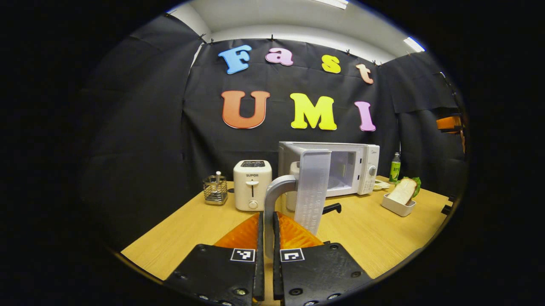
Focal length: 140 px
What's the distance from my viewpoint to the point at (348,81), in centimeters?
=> 83.3
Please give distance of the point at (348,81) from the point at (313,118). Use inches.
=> 21.2
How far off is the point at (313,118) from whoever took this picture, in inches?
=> 33.5
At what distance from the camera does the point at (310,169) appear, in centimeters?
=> 12.6
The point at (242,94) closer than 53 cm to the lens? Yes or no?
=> No.
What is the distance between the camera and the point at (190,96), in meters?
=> 0.691
